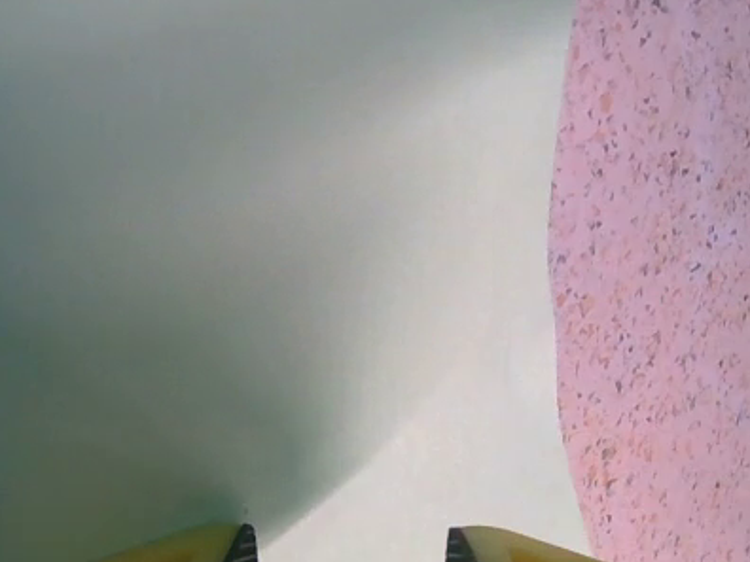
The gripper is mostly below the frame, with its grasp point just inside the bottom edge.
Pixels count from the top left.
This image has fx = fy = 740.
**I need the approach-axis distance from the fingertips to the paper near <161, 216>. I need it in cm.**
0.9 centimeters more.

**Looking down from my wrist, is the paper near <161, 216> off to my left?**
yes

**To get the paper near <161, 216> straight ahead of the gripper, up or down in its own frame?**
Move the gripper up.

